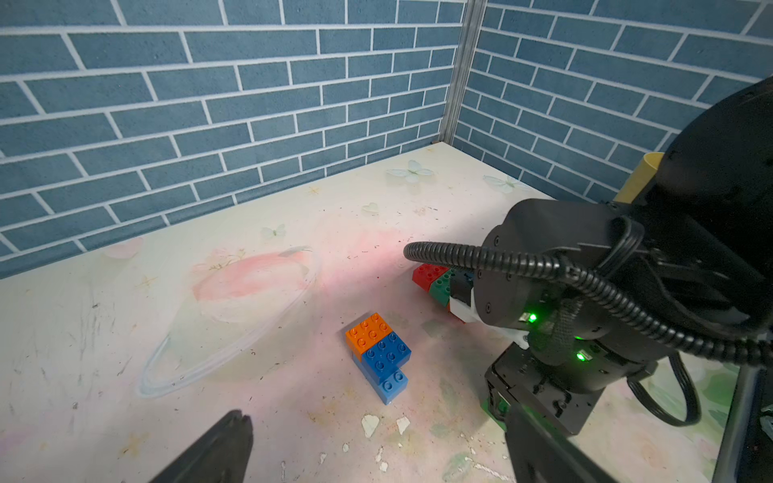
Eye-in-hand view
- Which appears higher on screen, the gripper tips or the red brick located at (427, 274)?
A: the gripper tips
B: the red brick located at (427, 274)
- B
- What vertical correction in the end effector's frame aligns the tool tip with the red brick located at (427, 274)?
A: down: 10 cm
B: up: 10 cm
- A
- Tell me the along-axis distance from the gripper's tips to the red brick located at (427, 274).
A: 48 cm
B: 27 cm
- B
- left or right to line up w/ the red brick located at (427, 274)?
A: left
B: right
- B
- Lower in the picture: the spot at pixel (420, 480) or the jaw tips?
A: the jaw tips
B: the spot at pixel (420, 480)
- B
